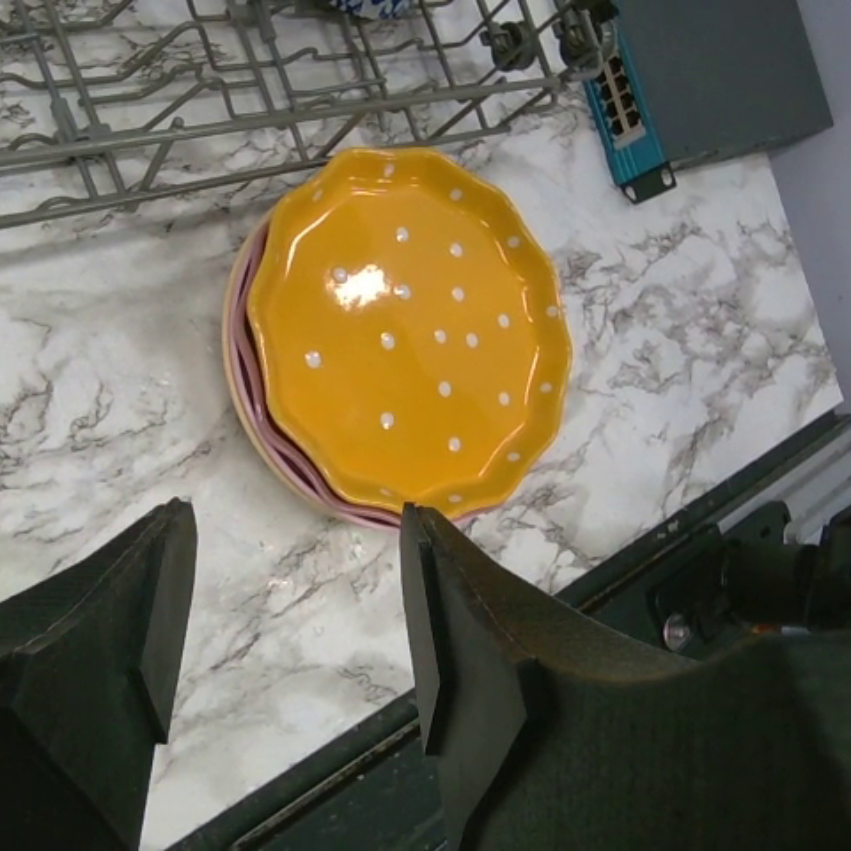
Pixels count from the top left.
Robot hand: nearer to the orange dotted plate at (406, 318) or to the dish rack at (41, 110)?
the orange dotted plate
